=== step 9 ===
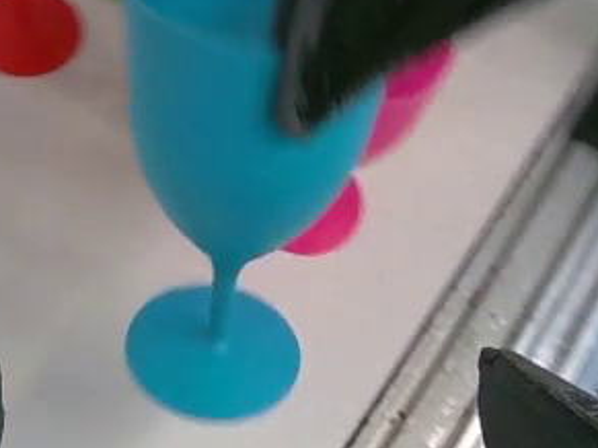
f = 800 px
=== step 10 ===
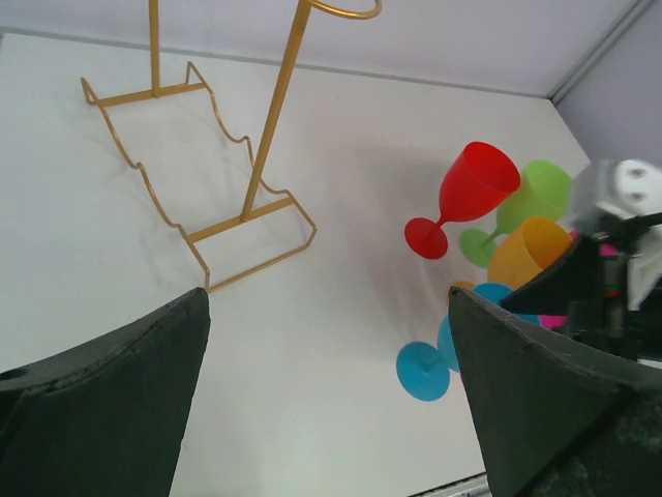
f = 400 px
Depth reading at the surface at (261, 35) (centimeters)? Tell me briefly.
Somewhere near 71.2 cm.

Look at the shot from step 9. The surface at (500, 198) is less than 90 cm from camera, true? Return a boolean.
true

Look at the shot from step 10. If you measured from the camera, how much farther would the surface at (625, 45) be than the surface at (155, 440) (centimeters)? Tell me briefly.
Estimated 76.9 cm.

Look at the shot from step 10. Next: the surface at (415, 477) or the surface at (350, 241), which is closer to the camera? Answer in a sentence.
It looks like the surface at (415, 477) is nearer.

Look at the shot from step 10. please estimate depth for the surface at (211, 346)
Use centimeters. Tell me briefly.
Roughly 44.9 cm from the viewpoint.

